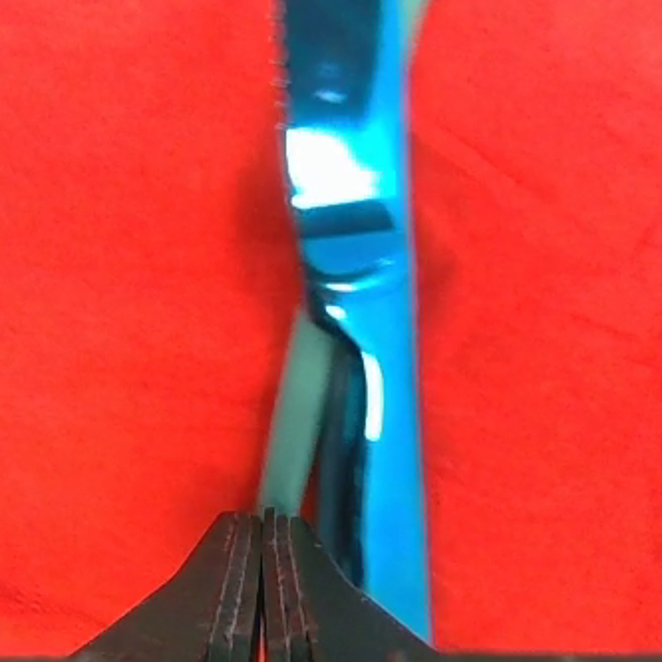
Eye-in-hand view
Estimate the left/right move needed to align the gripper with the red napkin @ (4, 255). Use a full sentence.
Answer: The left/right gap between the gripper fingers and the red napkin measures 0.044 m to the left.
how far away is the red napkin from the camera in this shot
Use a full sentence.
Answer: The camera sees the red napkin at a depth of 0.141 m.
